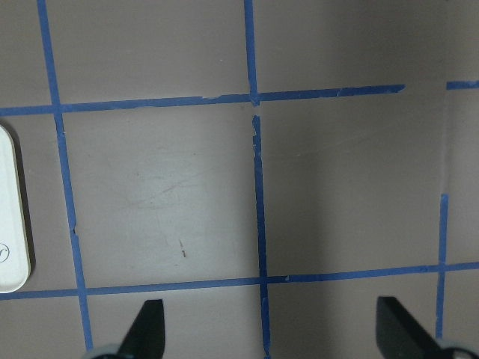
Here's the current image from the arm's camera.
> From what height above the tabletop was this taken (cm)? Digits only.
43.4
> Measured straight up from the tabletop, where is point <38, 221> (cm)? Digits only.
0.0
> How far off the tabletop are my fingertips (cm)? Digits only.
28.6
